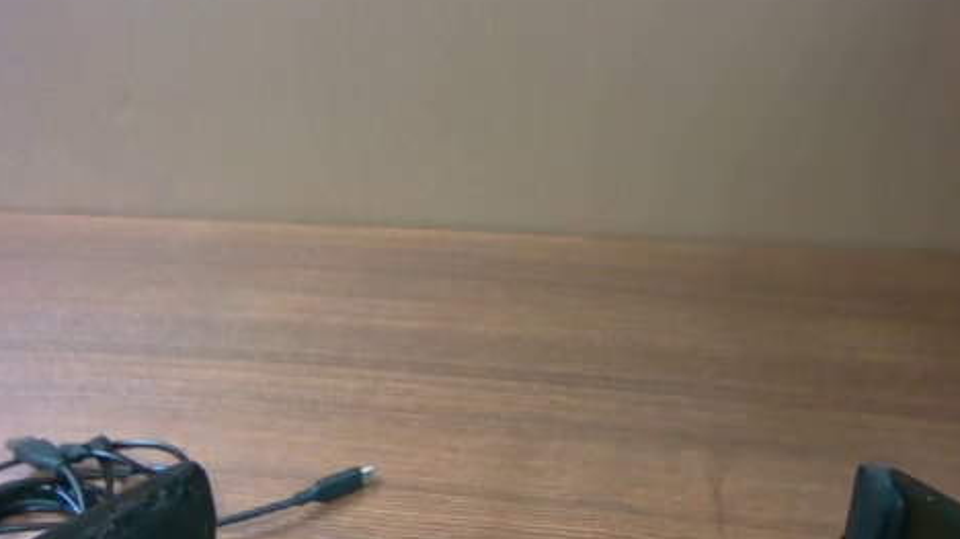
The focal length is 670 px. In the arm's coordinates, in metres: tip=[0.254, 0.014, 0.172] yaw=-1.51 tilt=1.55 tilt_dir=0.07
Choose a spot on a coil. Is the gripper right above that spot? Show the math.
Coil: at (17, 490)
Going straight down, the gripper lands: below the picture
Gap right in the picture ≈ -0.255 m
Gap up in the picture ≈ 0.165 m
Picture right, in the arm's axes = (cos(yaw), sin(yaw)) = (cos(-1.51), sin(-1.51)) = (0.061, -0.998)
Picture up, in the arm's axes = (-sin(yaw), cos(yaw)) = (0.998, 0.061)
Move = gap right * picture right + gap up * picture up = -0.255 * (0.061, -0.998) + 0.165 * (0.998, 0.061) = (0.149, 0.265) m
Target = tip + move = (0.254, 0.014) + (0.149, 0.265) = (0.403, 0.279) m
Length of the move = sqrt(0.149^2 + 0.265^2) = 0.304 m
Lined up (within 0.02 m)? 0.304 >= 0.02, so no
